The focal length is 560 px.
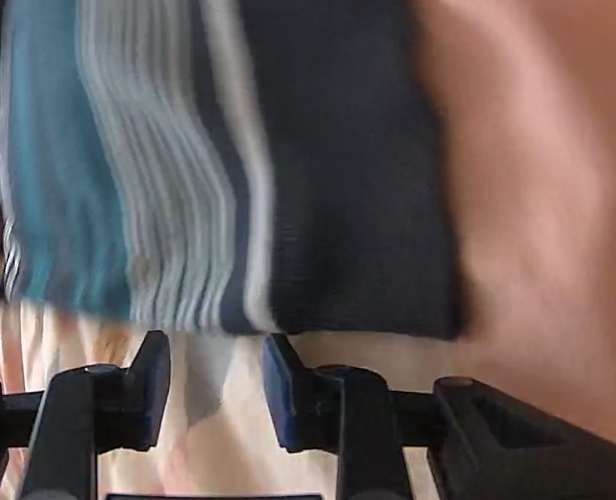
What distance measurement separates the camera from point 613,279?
8.7cm

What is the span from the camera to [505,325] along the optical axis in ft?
0.34

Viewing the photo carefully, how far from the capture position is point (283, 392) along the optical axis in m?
0.11

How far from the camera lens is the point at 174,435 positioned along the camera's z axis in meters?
0.18

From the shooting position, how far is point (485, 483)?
66 mm

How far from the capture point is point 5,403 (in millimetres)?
87

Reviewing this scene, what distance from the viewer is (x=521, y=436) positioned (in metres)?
0.08

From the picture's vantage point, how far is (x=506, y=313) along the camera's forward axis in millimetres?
103

